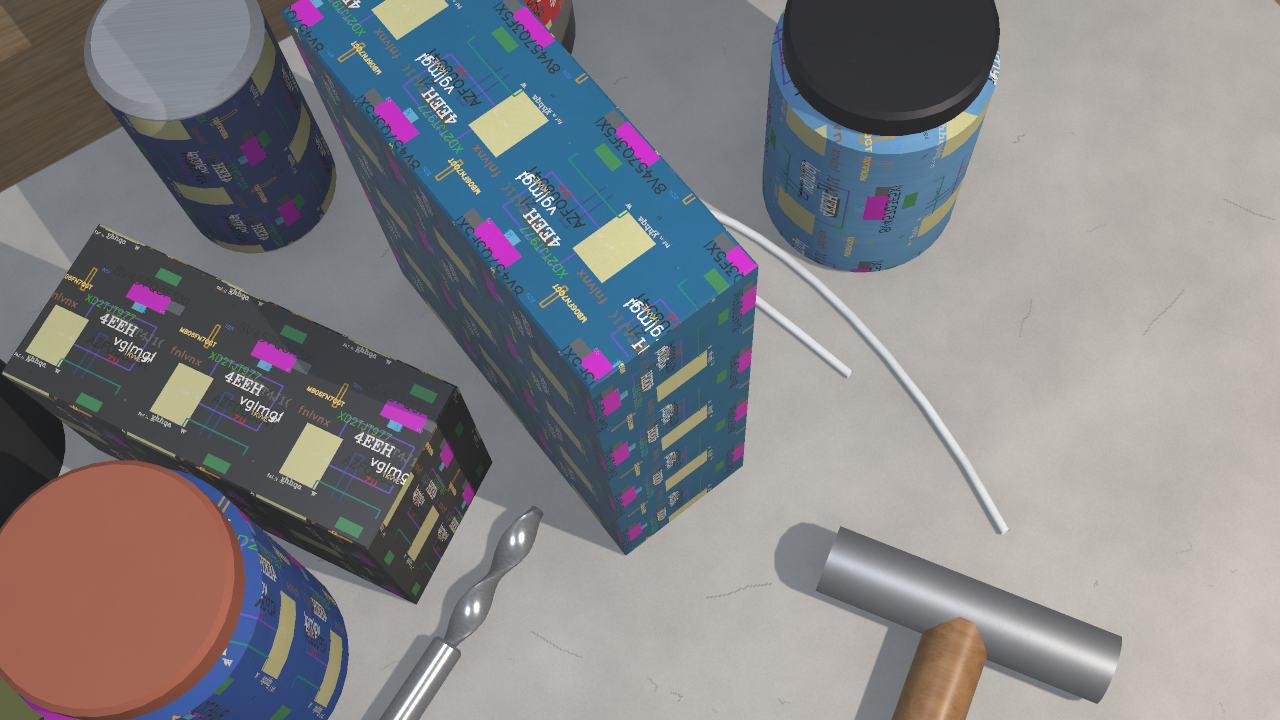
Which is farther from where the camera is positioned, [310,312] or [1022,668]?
[310,312]

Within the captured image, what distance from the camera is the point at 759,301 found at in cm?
62.8

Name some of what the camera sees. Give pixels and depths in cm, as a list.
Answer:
- jar (874, 123): 52.0 cm

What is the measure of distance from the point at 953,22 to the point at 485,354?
8.16 inches

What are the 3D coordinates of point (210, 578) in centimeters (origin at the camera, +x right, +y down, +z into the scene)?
(-12.7, 6.5, 44.9)

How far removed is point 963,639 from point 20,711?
0.35 m

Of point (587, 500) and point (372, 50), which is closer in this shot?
point (372, 50)

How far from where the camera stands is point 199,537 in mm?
454

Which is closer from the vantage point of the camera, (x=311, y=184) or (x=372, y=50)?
(x=372, y=50)

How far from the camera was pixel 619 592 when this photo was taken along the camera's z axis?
1.940ft

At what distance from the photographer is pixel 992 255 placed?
2.082 feet

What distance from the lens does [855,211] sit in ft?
1.89

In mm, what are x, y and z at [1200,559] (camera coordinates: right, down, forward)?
(217, 77, 586)

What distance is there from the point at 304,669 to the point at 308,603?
0.02 metres

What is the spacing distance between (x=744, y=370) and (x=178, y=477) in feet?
0.59

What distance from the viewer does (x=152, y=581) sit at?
450 mm

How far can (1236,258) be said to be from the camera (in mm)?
630

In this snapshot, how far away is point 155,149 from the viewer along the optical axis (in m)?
0.56
